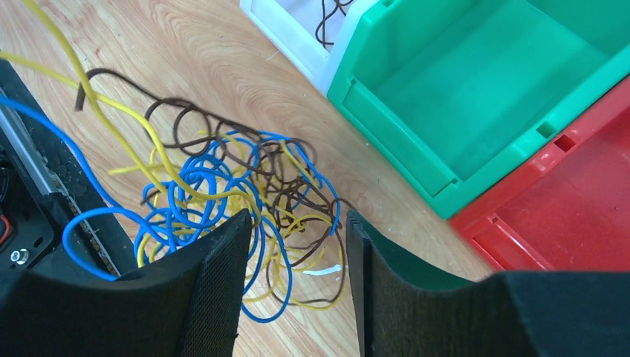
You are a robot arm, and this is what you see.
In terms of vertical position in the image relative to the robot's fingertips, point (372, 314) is further down.
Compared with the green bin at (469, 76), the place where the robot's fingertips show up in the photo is lower.
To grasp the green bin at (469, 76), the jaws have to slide right.
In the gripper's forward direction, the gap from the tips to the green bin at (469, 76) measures 13.6 centimetres.
